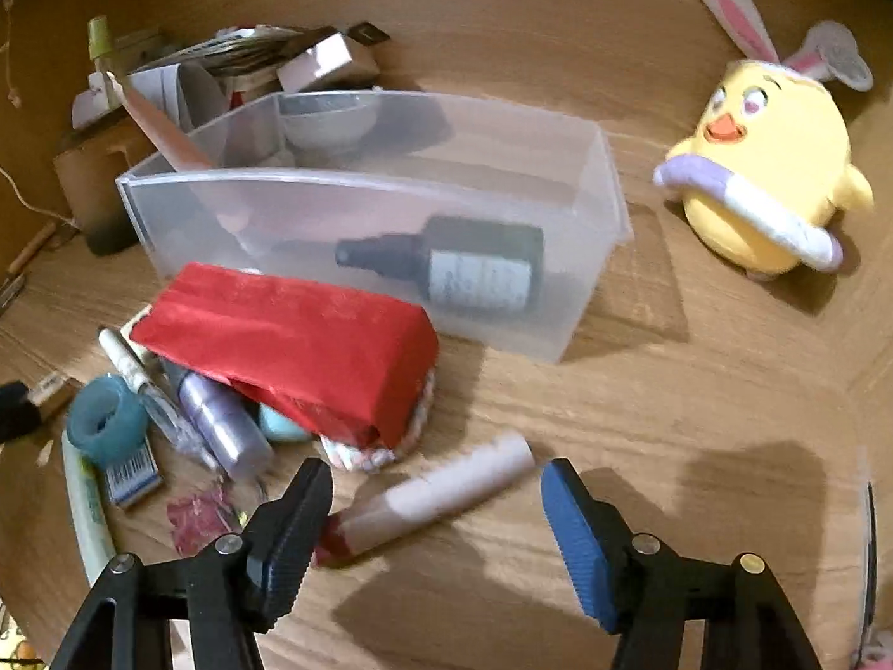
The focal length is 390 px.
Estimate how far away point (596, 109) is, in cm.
28.7
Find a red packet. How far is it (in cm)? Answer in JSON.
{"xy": [340, 361], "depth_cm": 12.9}
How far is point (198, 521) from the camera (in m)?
0.116
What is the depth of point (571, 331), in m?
0.155
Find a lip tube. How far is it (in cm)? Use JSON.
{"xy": [481, 473], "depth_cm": 12.6}
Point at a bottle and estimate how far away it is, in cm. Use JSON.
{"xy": [464, 264], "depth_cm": 14.4}
